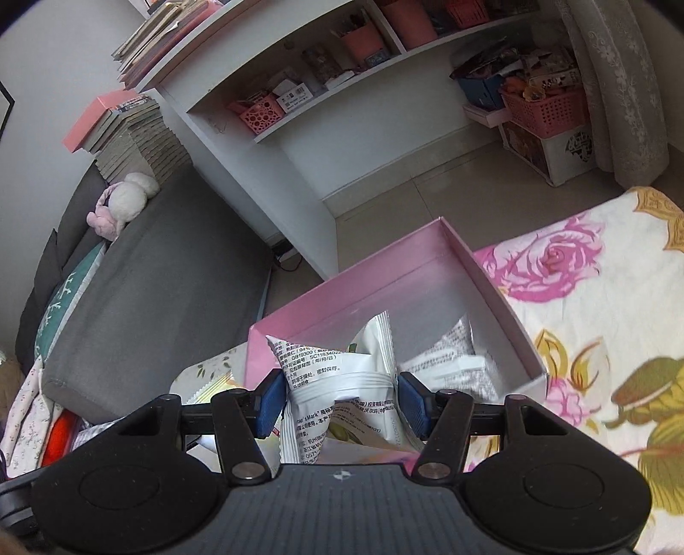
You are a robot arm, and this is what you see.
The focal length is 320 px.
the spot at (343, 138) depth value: 0.97 m
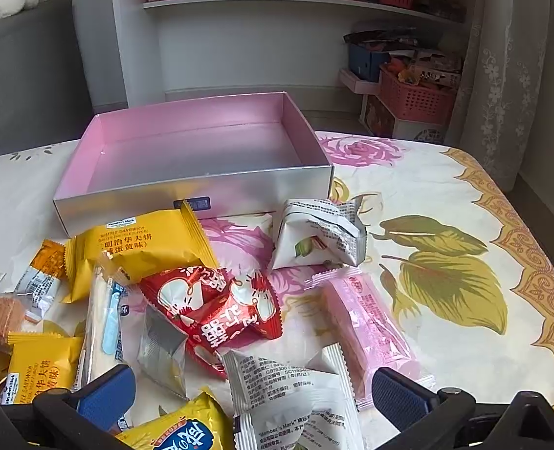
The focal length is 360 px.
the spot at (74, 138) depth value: 0.97 m
